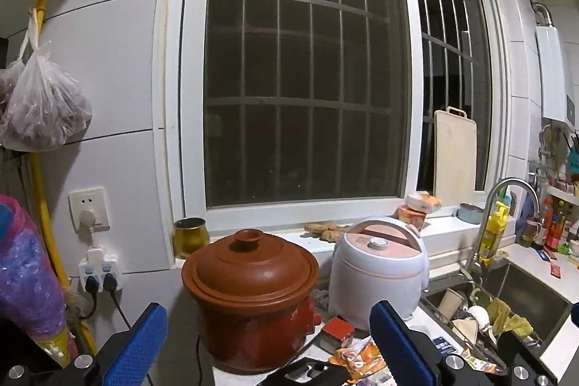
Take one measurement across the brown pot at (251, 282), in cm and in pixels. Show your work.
Actual size ≈ 18.9 cm
Edges: (204, 318), (316, 278)
Size in pixels = √((316 − 204)² + (318 − 278)²) = 119 px
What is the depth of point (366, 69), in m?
0.657
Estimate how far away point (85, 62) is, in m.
0.354
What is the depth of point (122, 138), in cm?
44.0
